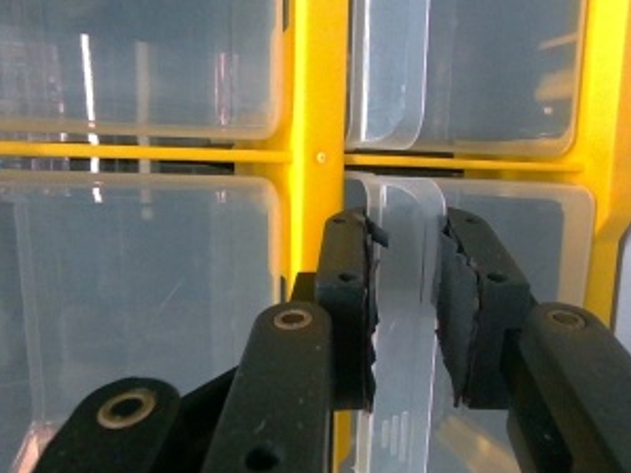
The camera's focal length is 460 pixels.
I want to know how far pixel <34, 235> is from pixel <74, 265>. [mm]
9 millimeters
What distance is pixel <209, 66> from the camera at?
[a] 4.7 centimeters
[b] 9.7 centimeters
b
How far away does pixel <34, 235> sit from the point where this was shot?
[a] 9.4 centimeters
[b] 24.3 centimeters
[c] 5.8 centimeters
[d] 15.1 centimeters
a
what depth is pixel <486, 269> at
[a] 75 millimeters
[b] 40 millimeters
a
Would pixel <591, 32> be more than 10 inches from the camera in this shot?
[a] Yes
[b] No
b
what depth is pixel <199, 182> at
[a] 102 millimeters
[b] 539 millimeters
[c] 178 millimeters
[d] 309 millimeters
a
